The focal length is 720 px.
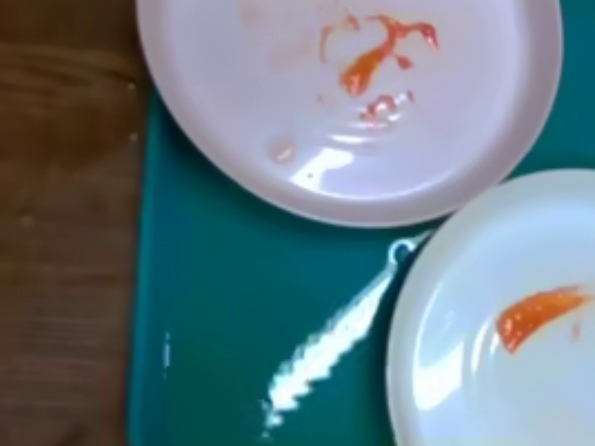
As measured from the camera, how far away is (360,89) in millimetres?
321

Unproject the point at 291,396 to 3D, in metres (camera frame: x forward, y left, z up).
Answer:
(0.300, 0.002, -0.072)

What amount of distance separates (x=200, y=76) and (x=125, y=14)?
5.6cm

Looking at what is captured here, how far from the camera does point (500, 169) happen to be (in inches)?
12.14

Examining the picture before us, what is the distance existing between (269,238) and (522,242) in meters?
0.111

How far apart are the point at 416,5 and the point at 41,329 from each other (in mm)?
214

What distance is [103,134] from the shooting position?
1.055 feet

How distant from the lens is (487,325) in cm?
30.2

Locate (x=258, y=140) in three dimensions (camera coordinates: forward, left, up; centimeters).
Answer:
(30.9, 1.5, 3.4)

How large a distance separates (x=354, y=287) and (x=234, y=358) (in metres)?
0.059

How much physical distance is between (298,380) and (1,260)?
0.130 m

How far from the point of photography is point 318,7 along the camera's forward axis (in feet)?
1.066

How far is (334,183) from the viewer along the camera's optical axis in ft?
1.018

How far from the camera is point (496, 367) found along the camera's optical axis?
0.299m

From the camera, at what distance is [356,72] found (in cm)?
32.2

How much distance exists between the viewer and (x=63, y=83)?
32.6 centimetres

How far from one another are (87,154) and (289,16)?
105mm

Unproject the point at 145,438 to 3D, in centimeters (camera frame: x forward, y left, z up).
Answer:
(28.1, 5.8, -8.3)
